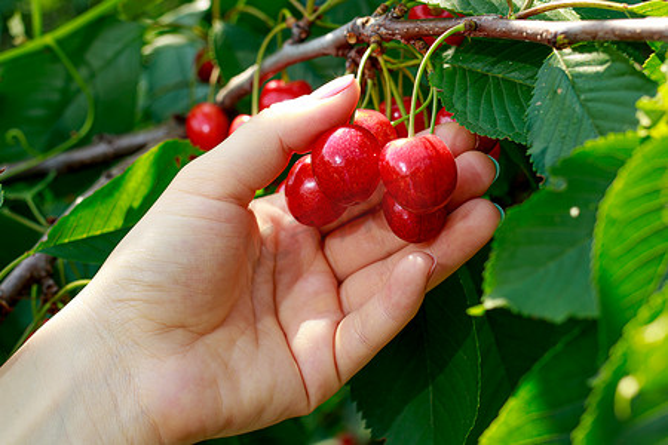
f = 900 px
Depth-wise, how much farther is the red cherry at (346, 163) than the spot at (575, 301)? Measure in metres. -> That's about 0.059 metres.
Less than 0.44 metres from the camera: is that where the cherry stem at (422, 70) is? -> Yes.
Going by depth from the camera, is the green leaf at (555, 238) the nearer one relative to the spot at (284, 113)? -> Yes.
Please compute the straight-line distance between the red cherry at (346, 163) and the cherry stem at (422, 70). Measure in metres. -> I'd say 0.036 metres.
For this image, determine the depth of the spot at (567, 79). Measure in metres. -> About 0.253 metres.
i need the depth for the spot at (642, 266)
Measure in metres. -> It's roughly 0.206 metres from the lens.
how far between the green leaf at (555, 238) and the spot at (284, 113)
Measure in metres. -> Approximately 0.104 metres.
